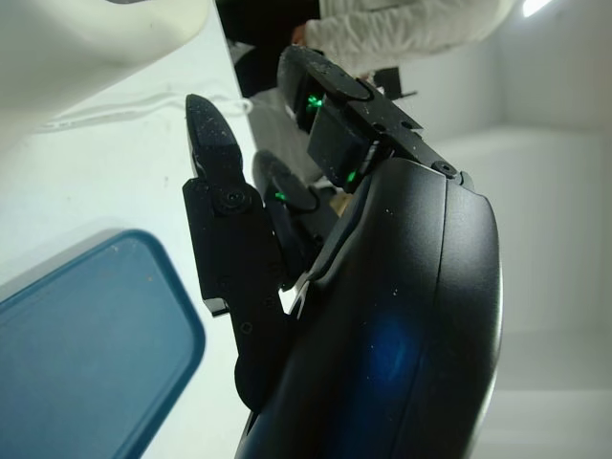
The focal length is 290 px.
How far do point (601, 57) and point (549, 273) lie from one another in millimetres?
2007

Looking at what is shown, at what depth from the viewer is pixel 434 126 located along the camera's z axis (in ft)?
10.57

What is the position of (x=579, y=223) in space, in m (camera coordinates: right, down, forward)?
(2.779, -0.011, 2.746)

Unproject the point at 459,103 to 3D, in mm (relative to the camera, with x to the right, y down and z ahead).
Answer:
(1787, -1316, 3119)

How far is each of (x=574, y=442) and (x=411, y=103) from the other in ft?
12.38

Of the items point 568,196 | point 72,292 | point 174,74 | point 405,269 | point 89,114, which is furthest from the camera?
point 568,196

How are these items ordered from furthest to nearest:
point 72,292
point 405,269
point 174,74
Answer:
point 174,74 > point 72,292 > point 405,269

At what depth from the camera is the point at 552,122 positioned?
2794 millimetres

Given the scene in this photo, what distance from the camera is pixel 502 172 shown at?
9.494 ft

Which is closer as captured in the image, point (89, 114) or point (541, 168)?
point (89, 114)

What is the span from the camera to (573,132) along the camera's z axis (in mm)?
2671

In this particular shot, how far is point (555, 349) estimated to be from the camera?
2.91 m

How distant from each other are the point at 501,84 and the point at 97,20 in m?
3.90

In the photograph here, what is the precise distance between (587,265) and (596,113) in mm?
1455

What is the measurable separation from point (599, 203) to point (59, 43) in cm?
391.1

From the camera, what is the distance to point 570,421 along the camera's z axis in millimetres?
2648

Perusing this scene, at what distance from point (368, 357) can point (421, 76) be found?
3684 mm

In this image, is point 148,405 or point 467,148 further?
point 467,148

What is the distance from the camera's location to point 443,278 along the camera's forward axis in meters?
0.06

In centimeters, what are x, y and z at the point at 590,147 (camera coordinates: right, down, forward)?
(274.4, -71.3, 259.3)

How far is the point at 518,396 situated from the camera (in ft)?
9.38

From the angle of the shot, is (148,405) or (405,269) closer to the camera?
(405,269)

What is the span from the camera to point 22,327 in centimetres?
17.9
